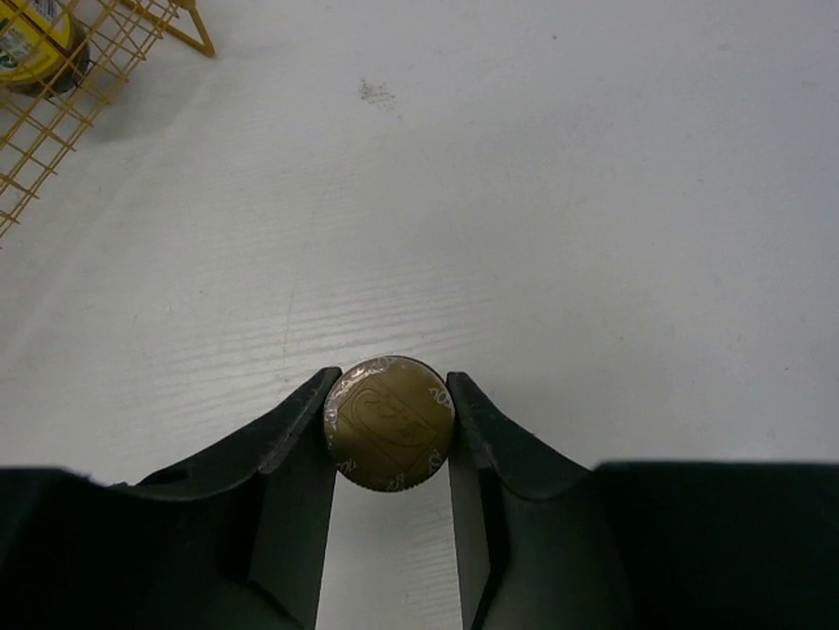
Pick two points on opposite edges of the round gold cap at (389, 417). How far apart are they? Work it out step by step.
Actual size ≈ 2.9 cm
Edges: (389, 356), (389, 491)
Size in pixels = 491 - 356 = 135 px
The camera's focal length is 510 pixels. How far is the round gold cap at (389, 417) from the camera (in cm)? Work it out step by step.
Depth = focal length × actual size / size in pixels = 510 × 2.9 / 135 = 11.0 cm
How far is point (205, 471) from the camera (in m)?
0.075
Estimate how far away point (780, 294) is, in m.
0.268
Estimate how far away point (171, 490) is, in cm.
6.3
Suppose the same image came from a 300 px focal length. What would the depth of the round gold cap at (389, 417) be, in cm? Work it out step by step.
Depth = focal length × actual size / size in pixels = 300 × 2.9 / 135 = 6.4 cm
